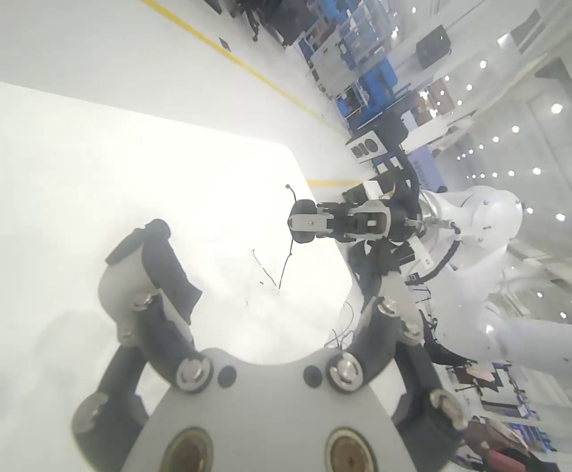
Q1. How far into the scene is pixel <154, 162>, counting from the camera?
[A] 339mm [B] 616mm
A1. A

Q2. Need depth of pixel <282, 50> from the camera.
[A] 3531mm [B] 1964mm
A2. A

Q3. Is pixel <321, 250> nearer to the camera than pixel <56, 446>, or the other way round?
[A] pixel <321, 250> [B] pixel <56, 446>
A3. B

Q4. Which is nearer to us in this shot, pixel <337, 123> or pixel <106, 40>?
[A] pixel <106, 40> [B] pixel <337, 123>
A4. A

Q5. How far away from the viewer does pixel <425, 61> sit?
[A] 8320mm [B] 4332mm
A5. B

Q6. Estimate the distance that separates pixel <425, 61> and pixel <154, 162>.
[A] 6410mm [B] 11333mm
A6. A

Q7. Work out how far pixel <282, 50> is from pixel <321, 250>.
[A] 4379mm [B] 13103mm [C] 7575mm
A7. A

